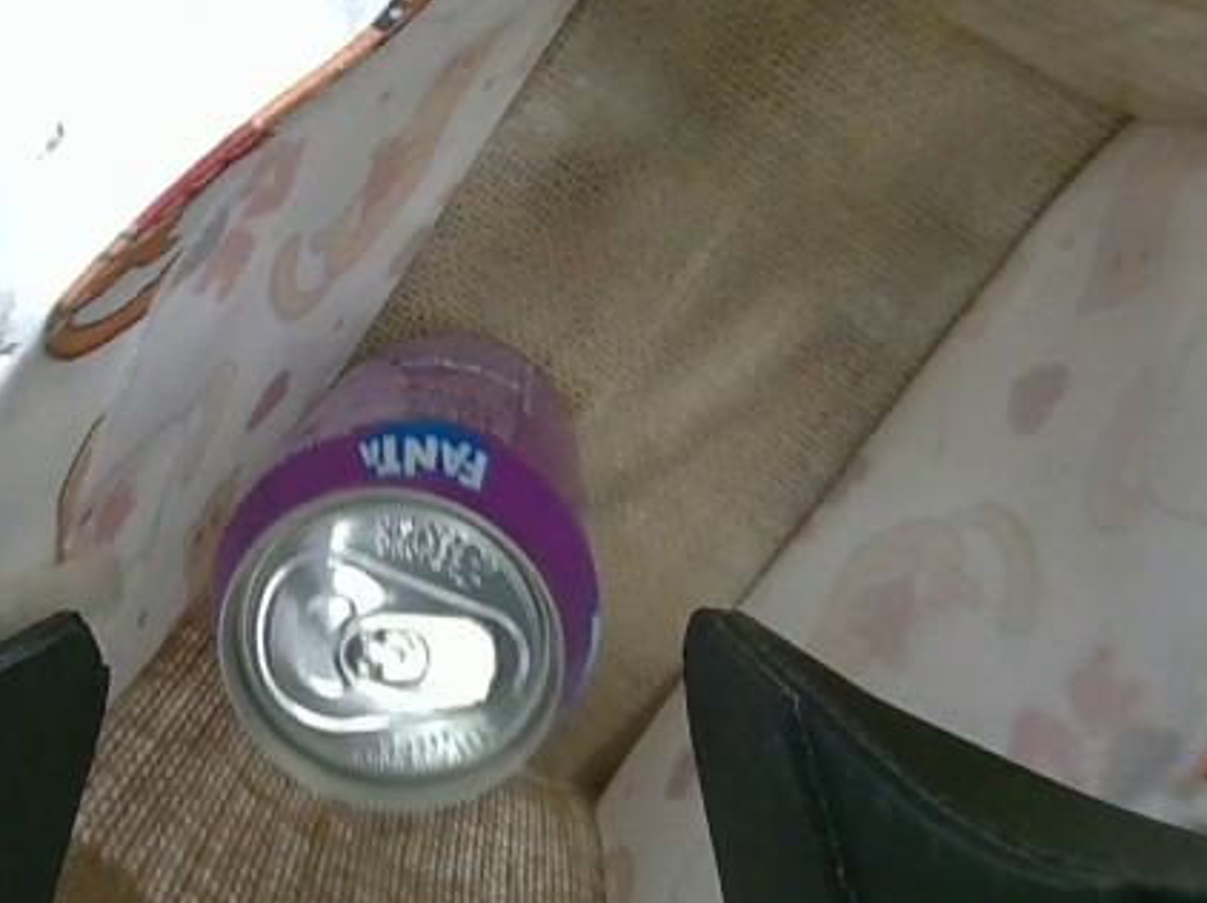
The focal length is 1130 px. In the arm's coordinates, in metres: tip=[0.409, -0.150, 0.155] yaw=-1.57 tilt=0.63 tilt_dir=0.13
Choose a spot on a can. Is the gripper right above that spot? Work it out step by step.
Can: at (407, 587)
Spot straight below the gripper: (411, 578)
Offset right in the picture ≈ -0.001 m
Offset up in the picture ≈ -0.002 m
Picture right, in the arm's axes = (cos(yaw), sin(yaw)) = (cos(-1.57), sin(-1.57)) = (0.001, -1.000)
Picture up, in the arm's axes = (-sin(yaw), cos(yaw)) = (1.000, 0.001)
Move = offset right · picture right + offset up · picture up = -0.001 · (0.001, -1.000) + (-0.002) · (1.000, 0.001) = (-0.002, 0.001) m
Target = tip + move = (0.409, -0.150) + (-0.002, 0.001) = (0.407, -0.149) m
Length of the move = √((-0.002)² + 0.001²) = 0.002 m
Lined up (within 0.02 m)? 0.002 < 0.02, so yes
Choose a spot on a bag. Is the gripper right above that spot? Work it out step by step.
Bag: at (876, 21)
Spot straight below the gripper: (411, 578)
Offset right in the picture ≈ 0.091 m
Offset up in the picture ≈ 0.094 m
Picture right, in the arm's axes = (cos(yaw), sin(yaw)) = (cos(-1.57), sin(-1.57)) = (0.001, -1.000)
Picture up, in the arm's axes = (-sin(yaw), cos(yaw)) = (1.000, 0.001)
Move = offset right · picture right + offset up · picture up = 0.091 · (0.001, -1.000) + 0.094 · (1.000, 0.001) = (0.094, -0.091) m
Target = tip + move = (0.409, -0.150) + (0.094, -0.091) = (0.503, -0.241) m
Length of the move = √(0.094² + (-0.091)²) = 0.131 m
Lined up (within 0.02 m)? 0.131 ≥ 0.02, so no
